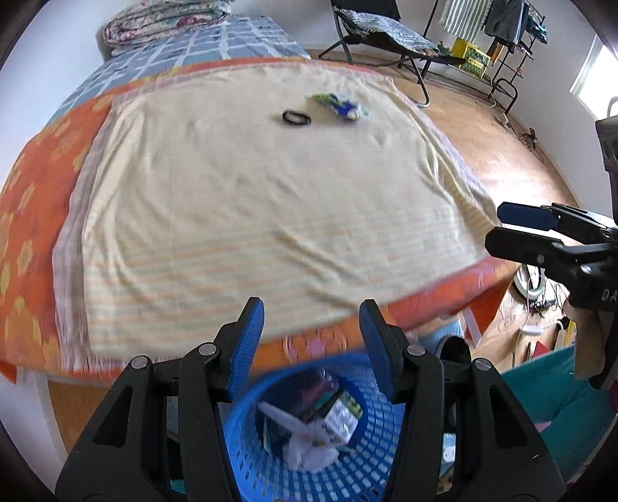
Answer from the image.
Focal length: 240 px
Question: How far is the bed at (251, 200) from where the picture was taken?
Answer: Around 232 mm.

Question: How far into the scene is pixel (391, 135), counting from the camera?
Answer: 335 mm from the camera.

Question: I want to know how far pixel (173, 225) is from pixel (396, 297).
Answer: The distance is about 228 mm.

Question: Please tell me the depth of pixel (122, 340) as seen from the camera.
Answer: Its depth is about 148 mm.

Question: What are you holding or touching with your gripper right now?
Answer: My gripper is open and isn't holding anything.

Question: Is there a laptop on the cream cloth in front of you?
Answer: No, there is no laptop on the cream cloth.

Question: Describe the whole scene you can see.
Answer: I'm looking at a table covered with an orange patterned cloth and a cream cloth, with a small black ring and a colorful packet near its far side. A blue basket holding assorted items is below the near edge, and another robot gripper with blue pads is at the right. In the background are a bed with folded bedding, a folding chair and a rack with clothes hanging on it.

